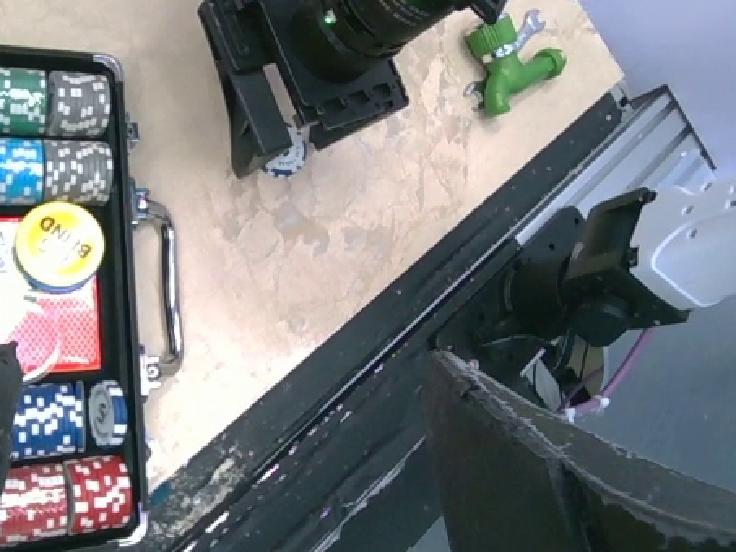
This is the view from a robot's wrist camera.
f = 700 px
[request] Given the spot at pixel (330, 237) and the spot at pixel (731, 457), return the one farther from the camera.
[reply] It would be the spot at pixel (731, 457).
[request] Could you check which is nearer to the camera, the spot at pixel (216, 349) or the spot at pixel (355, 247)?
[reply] That would be the spot at pixel (216, 349).
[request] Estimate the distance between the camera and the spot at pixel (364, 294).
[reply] Looks like 20.9 inches.
